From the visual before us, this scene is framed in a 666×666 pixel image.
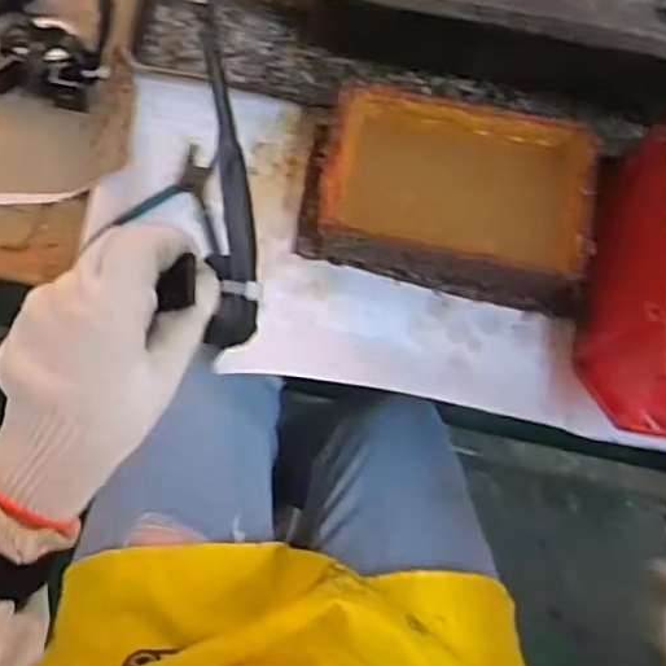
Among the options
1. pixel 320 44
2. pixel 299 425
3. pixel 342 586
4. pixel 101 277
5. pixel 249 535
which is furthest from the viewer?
pixel 299 425

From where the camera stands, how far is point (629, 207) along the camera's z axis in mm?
592

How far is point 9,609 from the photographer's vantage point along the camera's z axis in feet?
1.043

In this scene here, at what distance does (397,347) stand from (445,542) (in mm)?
178

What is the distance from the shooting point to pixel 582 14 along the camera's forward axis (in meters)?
0.614

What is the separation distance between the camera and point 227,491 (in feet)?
1.915

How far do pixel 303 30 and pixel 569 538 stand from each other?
1.219 meters

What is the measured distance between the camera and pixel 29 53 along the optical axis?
607mm

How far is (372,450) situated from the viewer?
67.9 centimetres

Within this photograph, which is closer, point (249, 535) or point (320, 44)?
point (249, 535)

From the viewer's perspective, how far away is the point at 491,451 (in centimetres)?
129.3

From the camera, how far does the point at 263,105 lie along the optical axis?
25.63 inches

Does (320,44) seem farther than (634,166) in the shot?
Yes

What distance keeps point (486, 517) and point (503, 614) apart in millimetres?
1032

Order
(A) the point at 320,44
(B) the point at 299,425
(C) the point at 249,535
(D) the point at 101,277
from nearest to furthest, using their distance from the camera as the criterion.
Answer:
(D) the point at 101,277
(C) the point at 249,535
(A) the point at 320,44
(B) the point at 299,425

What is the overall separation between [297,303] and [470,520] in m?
0.251

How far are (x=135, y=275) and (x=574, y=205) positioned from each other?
1.287ft

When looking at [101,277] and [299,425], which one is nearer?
[101,277]

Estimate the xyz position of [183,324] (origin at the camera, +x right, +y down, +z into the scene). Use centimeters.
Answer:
(-7.2, -0.4, 34.3)

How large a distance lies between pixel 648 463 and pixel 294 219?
1.073 meters

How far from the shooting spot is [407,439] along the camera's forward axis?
688 millimetres

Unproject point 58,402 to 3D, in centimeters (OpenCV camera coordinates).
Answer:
(-12.0, 3.0, 31.0)

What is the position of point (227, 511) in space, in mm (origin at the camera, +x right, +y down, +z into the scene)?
(-87, 141, 578)
